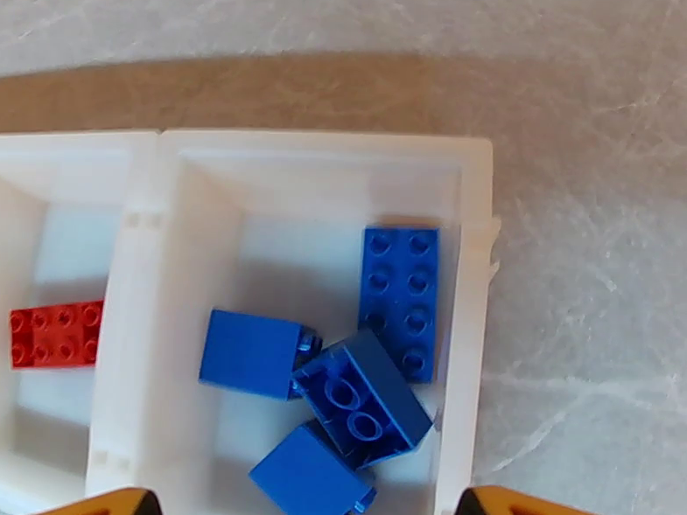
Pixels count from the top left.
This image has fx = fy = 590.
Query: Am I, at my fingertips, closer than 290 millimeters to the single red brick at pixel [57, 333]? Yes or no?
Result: yes
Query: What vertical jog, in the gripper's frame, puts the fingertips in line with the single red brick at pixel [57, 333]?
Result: 92 millimeters down
